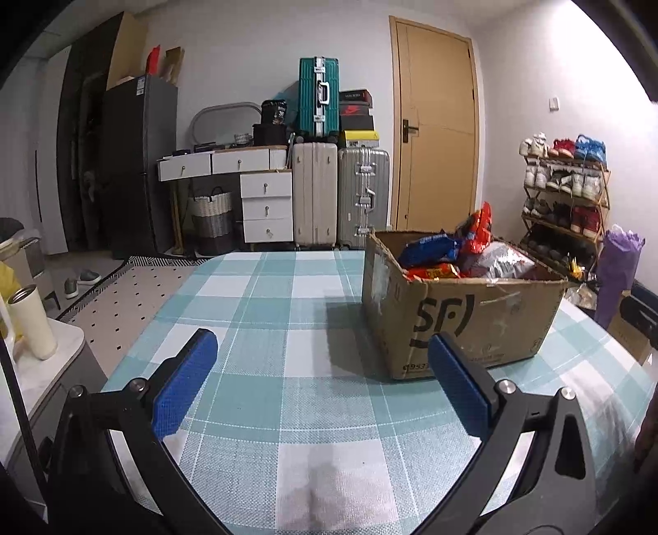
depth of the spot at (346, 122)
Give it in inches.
63.0 in.
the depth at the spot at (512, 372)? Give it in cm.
19.5 cm.
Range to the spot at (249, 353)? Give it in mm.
249 mm.
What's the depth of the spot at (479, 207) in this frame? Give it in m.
2.269 m.
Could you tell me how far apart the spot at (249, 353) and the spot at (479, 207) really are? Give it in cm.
273.8 cm.
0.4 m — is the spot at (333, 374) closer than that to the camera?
Yes.
